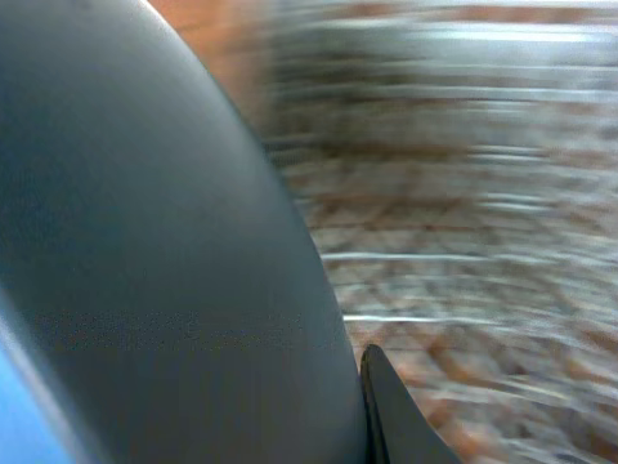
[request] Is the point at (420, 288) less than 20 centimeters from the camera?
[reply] No
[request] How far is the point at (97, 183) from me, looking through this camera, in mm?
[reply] 61 millimeters
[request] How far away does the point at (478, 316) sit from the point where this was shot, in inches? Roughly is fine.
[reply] 14 inches
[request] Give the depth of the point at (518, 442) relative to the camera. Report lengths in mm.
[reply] 334 millimeters
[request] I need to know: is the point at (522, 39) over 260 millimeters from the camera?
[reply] Yes
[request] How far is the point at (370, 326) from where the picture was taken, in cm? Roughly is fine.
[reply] 36 centimeters
